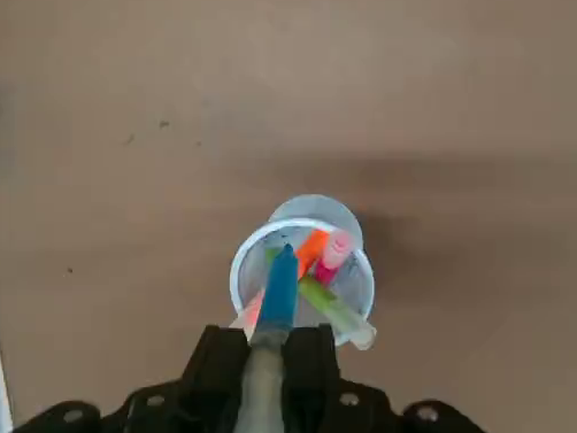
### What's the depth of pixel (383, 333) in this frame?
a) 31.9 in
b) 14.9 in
b

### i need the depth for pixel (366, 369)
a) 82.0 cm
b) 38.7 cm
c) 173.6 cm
b

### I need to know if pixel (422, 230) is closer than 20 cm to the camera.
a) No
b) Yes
a

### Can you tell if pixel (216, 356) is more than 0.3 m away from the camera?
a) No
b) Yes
a

